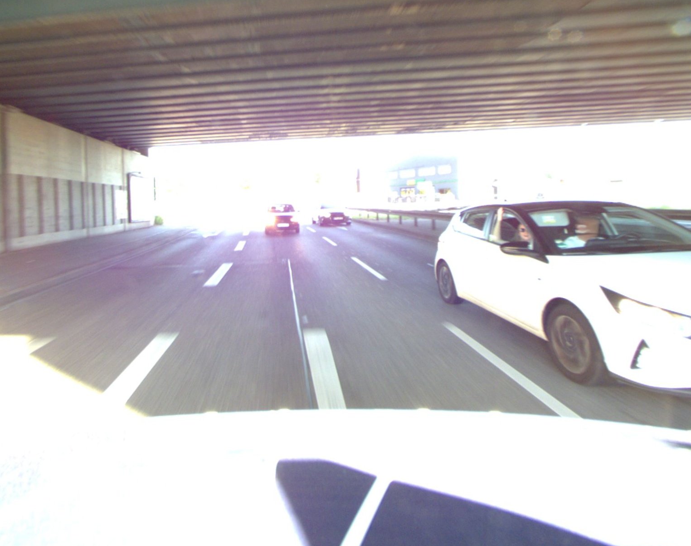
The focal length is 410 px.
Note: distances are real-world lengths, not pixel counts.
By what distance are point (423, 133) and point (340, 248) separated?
11692 mm

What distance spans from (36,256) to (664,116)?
27.2 metres

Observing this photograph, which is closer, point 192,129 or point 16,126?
point 16,126

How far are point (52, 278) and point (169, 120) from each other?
32.5 feet

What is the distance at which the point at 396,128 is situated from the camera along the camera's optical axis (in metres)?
20.3

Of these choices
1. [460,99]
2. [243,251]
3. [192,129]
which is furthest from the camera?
[192,129]

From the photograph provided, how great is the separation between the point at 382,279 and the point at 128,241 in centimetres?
1202

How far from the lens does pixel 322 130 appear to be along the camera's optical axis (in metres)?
20.0

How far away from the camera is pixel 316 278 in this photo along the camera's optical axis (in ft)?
29.4

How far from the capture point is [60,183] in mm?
13918

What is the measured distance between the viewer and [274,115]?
15.8 m

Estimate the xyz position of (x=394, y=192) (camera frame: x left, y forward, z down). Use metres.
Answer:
(-8.52, 75.09, -14.76)

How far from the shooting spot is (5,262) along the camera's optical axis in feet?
33.7

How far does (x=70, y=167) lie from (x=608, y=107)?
2217 cm

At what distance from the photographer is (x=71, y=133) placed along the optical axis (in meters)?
14.5

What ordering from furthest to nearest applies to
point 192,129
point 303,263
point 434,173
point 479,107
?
point 434,173
point 192,129
point 479,107
point 303,263

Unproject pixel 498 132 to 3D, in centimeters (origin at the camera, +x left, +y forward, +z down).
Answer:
(-835, 2346, -787)

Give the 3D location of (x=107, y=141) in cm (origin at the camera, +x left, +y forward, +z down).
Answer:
(1238, 1913, -670)

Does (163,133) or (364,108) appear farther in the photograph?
(163,133)

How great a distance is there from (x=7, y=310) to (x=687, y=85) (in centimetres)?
2036

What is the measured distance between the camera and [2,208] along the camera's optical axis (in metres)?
10.9

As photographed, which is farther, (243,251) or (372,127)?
(372,127)

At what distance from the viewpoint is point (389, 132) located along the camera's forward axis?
2197 cm
